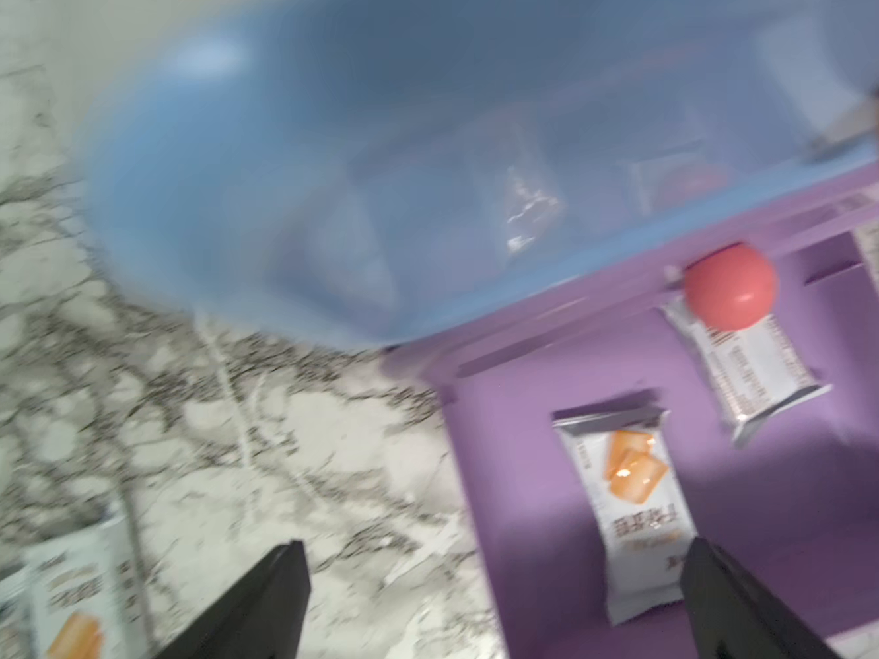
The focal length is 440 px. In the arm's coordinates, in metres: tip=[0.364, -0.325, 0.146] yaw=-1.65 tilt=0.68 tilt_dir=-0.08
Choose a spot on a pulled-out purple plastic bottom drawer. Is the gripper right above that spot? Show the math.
Pulled-out purple plastic bottom drawer: pixel (841, 509)
Spot straight below the gripper: (488, 479)
Gap right in the picture: about 0.172 m
Gap up in the picture: about -0.013 m
Picture right, in the arm's axes = (cos(yaw), sin(yaw)) = (cos(-1.65), sin(-1.65)) = (-0.079, -0.997)
Picture up, in the arm's axes = (-sin(yaw), cos(yaw)) = (0.997, -0.079)
Move = gap right * picture right + gap up * picture up = 0.172 * (-0.079, -0.997) + (-0.013) * (0.997, -0.079) = (-0.027, -0.170) m
Target = tip + move = (0.364, -0.325) + (-0.027, -0.170) = (0.337, -0.495) m
Length of the move = sqrt((-0.027)^2 + (-0.170)^2) = 0.172 m
Lined up (within 0.02 m)? 0.172 >= 0.02, so no
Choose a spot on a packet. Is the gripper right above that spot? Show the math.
Packet: pixel (612, 443)
Spot straight below the gripper: (488, 479)
Gap right in the picture: about 0.059 m
Gap up in the picture: about 0.017 m
Picture right, in the arm's axes = (cos(yaw), sin(yaw)) = (cos(-1.65), sin(-1.65)) = (-0.079, -0.997)
Picture up, in the arm's axes = (-sin(yaw), cos(yaw)) = (0.997, -0.079)
Move = gap right * picture right + gap up * picture up = 0.059 * (-0.079, -0.997) + 0.017 * (0.997, -0.079) = (0.012, -0.060) m
Target = tip + move = (0.364, -0.325) + (0.012, -0.060) = (0.376, -0.385) m
Length of the move = sqrt(0.012^2 + (-0.060)^2) = 0.061 m
Lined up (within 0.02 m)? 0.061 >= 0.02, so no
